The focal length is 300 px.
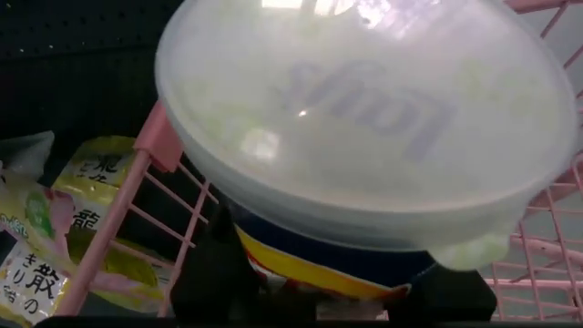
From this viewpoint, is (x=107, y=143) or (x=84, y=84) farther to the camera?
(x=107, y=143)

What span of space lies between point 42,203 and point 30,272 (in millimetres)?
252

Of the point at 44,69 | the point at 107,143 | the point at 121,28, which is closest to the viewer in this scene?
the point at 121,28

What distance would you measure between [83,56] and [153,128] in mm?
261

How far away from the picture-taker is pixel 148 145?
0.174 metres

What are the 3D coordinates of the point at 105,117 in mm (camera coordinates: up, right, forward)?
(73, -277, 445)

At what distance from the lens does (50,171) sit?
1.653 ft

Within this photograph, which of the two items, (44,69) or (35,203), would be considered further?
(44,69)

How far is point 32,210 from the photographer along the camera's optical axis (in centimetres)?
20.8

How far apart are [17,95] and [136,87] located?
0.227 metres

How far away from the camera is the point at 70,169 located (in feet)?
1.498

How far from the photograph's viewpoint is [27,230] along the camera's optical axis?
224 millimetres

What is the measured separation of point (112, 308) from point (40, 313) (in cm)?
8.6

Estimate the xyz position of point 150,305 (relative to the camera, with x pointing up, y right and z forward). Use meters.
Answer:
(-0.141, -0.143, 0.305)

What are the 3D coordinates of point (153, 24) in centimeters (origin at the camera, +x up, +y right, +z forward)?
(14.2, -13.7, 29.6)

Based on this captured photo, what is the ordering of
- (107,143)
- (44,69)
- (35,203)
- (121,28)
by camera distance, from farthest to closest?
1. (107,143)
2. (44,69)
3. (121,28)
4. (35,203)

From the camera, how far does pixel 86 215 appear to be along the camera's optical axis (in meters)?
0.397

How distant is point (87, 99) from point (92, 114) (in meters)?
0.034

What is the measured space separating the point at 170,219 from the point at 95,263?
257 millimetres

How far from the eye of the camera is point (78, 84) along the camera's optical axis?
15.53 inches

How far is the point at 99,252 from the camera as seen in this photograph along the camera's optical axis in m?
0.143

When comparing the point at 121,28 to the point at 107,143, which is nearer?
the point at 121,28

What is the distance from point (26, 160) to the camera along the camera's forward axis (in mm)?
485
